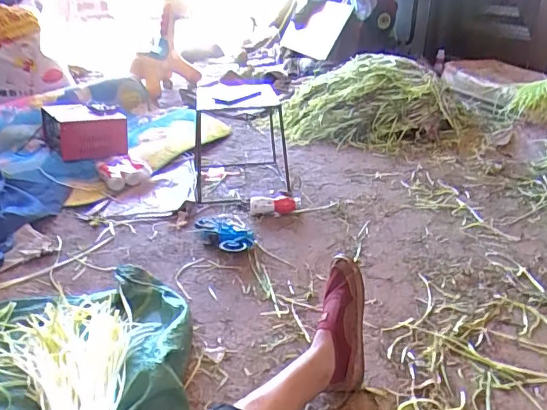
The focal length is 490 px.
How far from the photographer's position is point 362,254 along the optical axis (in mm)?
1306

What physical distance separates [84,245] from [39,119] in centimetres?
83.8

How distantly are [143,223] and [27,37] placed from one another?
157.1cm

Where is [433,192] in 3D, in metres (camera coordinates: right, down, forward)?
(0.551, -0.043, 1.680)

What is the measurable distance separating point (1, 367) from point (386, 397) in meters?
0.698

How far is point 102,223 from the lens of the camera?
1.427 m

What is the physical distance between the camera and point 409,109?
2.369 m

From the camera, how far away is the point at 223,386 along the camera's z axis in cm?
87.9

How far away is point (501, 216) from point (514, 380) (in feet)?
2.487

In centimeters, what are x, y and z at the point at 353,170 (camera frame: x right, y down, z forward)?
(30.6, -13.4, 187.0)

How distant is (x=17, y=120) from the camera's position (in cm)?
194.6

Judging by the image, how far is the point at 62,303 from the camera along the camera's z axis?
1.035 metres

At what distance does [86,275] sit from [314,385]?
0.685 m

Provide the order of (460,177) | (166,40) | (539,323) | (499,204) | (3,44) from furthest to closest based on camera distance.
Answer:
(166,40) → (3,44) → (460,177) → (499,204) → (539,323)

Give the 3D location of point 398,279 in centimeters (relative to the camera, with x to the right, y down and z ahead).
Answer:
(30.5, 18.3, 119.3)

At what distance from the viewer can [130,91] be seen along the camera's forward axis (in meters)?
2.442

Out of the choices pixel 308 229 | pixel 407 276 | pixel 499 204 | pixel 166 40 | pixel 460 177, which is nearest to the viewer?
pixel 407 276

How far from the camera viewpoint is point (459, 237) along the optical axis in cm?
139.5

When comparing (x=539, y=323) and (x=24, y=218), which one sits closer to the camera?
(x=539, y=323)

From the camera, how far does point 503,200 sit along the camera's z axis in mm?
1662

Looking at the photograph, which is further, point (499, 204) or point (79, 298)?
point (499, 204)

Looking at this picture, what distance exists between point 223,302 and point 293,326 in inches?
7.16

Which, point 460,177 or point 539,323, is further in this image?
point 460,177
